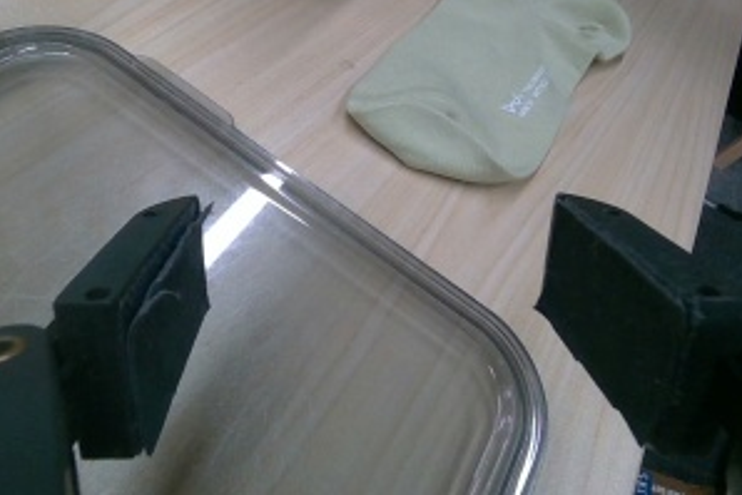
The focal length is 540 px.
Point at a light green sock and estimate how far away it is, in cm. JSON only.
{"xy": [461, 98], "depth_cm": 22.1}
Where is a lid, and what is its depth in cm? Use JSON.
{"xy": [357, 389], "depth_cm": 14.3}
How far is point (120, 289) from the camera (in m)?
0.068
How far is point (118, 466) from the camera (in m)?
0.119
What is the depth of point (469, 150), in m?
0.199
